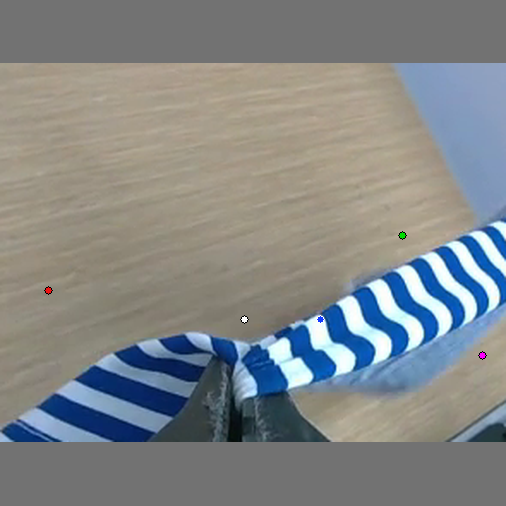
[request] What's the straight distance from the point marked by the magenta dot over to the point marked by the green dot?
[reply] Estimated: 16.5 cm.
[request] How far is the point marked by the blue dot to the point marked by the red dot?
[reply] Around 43.0 cm, point to point.
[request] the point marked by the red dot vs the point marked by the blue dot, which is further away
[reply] That would be the point marked by the red dot.
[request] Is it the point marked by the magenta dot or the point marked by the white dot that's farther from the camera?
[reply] The point marked by the magenta dot sits farther back.
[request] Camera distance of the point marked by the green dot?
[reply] I'd estimate 77.0 cm.
